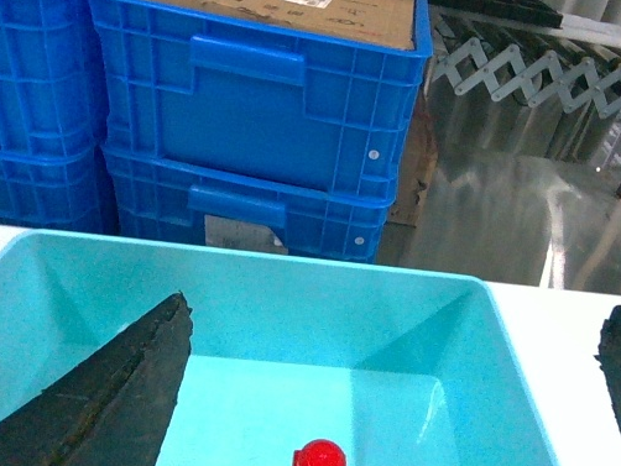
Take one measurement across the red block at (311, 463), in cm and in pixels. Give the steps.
Real size: about 3.0 cm
Endpoints: (292, 463), (346, 463)
Size in pixels = 346 - 292 = 54 px
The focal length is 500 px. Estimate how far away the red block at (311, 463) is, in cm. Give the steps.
Distance = focal length * real size / size in pixels = 500 * 3.0 / 54 = 27.8 cm
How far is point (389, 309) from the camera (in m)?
0.36
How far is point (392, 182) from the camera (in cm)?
52.7
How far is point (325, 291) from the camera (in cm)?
34.9
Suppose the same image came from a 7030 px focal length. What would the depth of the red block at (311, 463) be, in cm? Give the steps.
Distance = focal length * real size / size in pixels = 7030 * 3.0 / 54 = 390.6 cm
